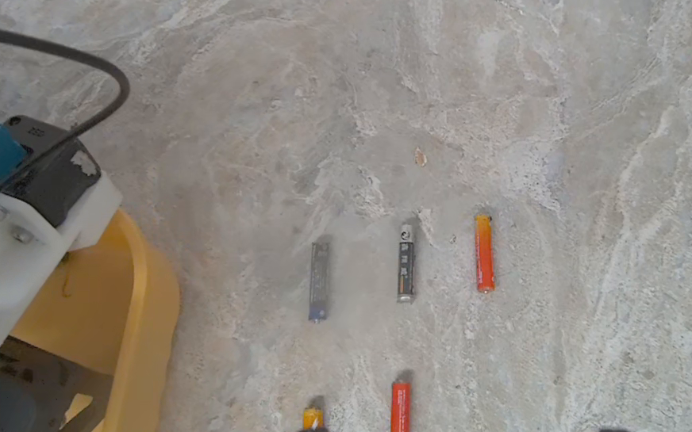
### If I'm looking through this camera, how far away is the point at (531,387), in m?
0.300 metres.

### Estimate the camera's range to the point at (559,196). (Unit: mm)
322 millimetres.

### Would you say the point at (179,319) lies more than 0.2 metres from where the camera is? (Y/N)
Y.

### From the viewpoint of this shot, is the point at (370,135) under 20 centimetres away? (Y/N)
N.

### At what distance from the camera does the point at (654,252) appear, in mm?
302 millimetres.

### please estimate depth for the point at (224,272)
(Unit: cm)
35.3 centimetres.

